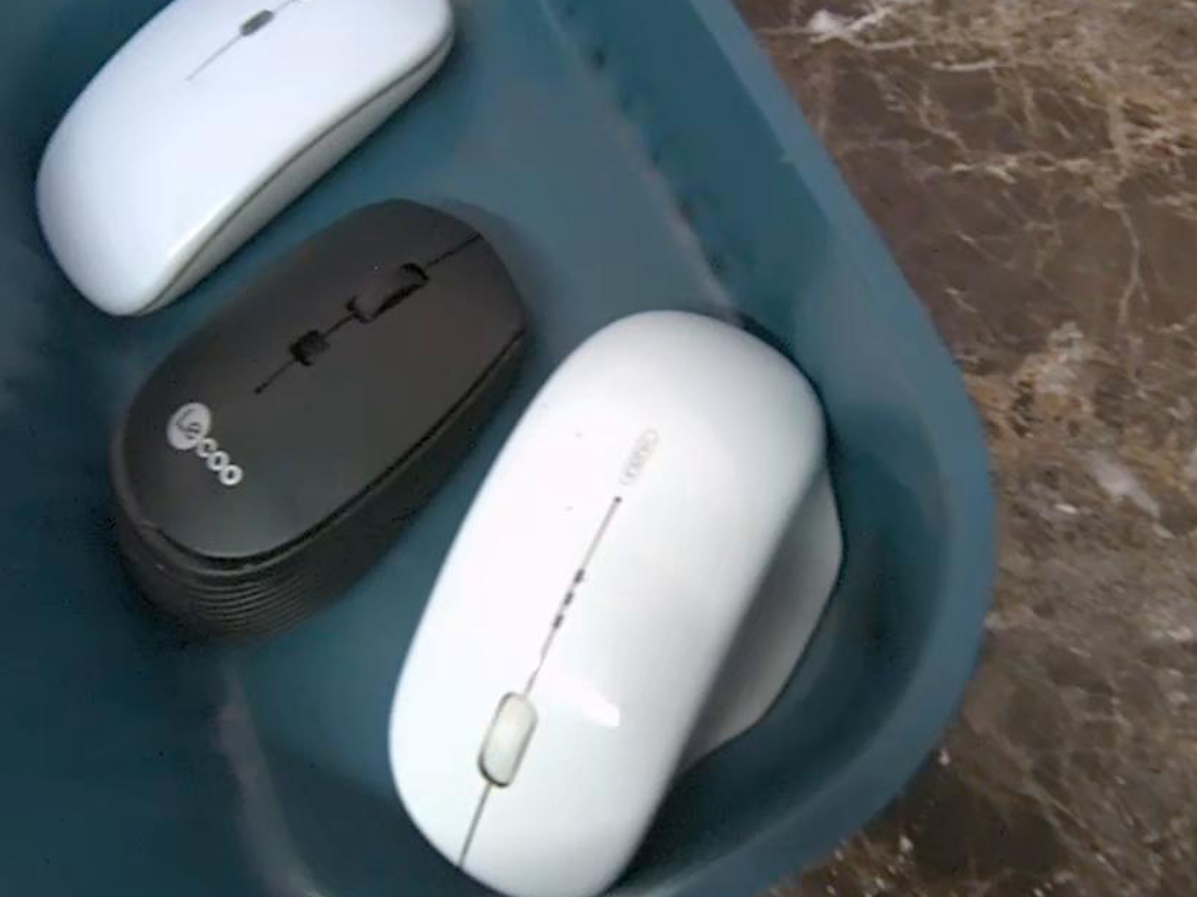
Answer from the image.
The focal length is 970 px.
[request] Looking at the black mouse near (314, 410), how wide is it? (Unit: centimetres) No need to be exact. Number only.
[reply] 6
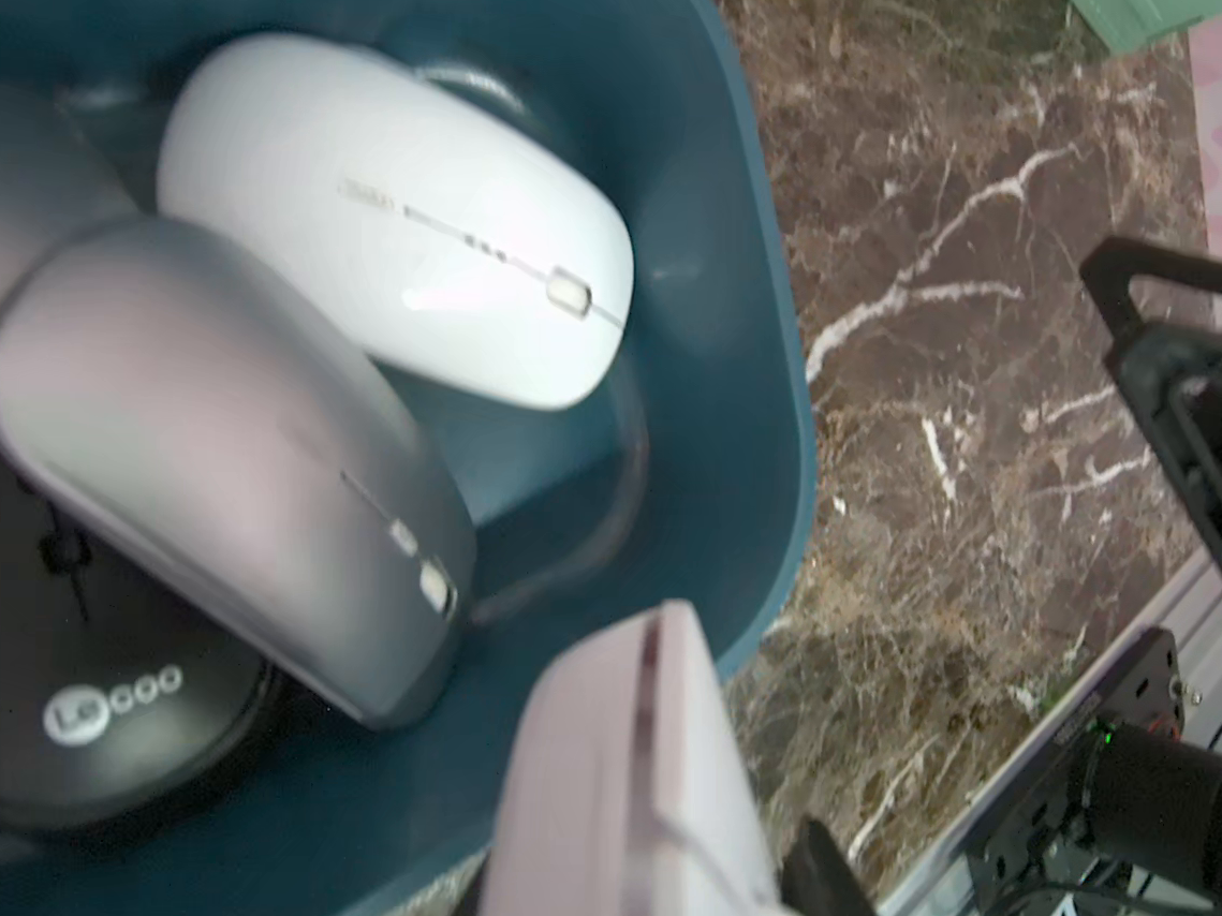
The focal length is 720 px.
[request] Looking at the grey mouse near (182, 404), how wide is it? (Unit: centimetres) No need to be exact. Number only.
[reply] 5
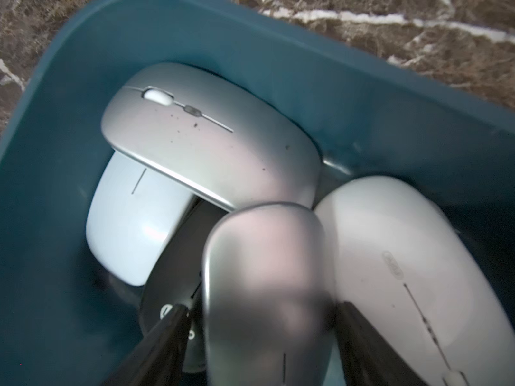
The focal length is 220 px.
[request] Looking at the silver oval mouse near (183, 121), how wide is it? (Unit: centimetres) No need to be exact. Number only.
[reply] 5
